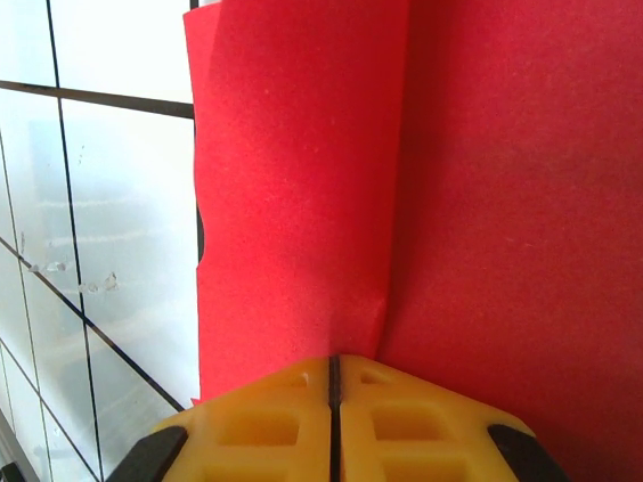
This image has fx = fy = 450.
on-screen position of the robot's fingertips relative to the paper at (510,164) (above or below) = below
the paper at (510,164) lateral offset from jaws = right: 2.4cm
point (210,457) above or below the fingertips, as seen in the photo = below
